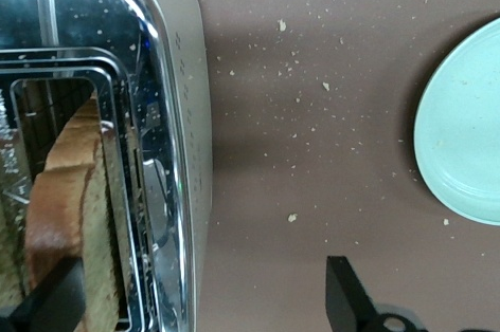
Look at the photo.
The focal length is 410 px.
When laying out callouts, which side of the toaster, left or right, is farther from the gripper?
left

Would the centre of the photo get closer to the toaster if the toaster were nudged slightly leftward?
no

